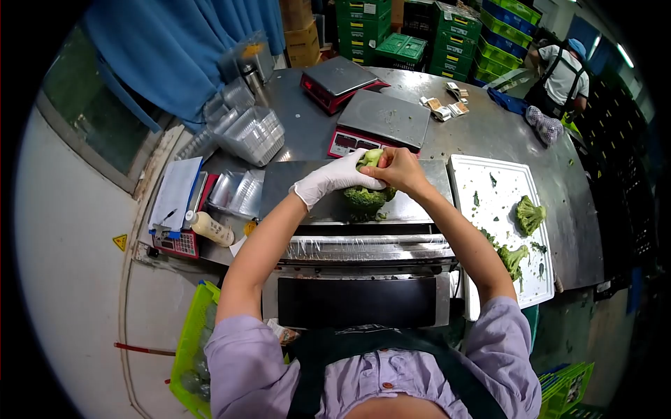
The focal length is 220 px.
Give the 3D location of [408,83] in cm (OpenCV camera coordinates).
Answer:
(32.2, -64.5, 88.2)

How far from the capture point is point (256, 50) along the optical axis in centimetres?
75.8

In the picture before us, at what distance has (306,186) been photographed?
1.091 ft

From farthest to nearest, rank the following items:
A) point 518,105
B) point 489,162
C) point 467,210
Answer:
point 518,105 → point 489,162 → point 467,210

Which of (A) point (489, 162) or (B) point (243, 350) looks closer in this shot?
(B) point (243, 350)

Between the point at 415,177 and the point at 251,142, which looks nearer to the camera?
the point at 415,177

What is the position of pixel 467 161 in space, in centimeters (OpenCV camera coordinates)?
(43.8, -18.7, 65.3)

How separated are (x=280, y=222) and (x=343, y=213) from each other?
0.204 m

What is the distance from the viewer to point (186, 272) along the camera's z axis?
86.9 centimetres

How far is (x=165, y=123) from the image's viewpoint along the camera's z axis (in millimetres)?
682

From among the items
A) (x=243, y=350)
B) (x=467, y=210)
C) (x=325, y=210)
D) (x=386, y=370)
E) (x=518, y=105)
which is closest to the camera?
(x=243, y=350)

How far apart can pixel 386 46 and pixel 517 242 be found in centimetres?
181.3

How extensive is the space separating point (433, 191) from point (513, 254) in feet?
1.280

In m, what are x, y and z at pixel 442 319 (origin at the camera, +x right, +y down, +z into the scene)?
(0.245, 0.259, 0.446)

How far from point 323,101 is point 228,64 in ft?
1.919

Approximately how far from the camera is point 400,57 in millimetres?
1417

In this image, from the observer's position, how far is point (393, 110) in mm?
673

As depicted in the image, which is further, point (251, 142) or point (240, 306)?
point (251, 142)

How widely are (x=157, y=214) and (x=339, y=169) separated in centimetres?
71.9

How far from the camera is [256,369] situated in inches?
7.32

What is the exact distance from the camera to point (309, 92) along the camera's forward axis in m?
0.863

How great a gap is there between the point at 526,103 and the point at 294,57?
1783 millimetres

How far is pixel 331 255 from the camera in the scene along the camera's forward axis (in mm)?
462
